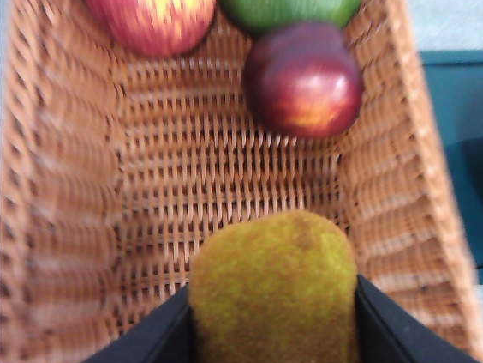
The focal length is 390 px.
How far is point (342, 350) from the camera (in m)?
0.092
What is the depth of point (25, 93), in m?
0.172
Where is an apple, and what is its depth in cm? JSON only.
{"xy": [152, 20], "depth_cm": 19.6}
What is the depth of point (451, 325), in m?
0.173
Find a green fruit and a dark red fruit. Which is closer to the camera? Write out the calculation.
Green fruit: at (289, 3), depth ≈ 21.3 cm
Dark red fruit: at (305, 80), depth ≈ 19.0 cm
Compare the depths: 19.0 < 21.3
Answer: dark red fruit
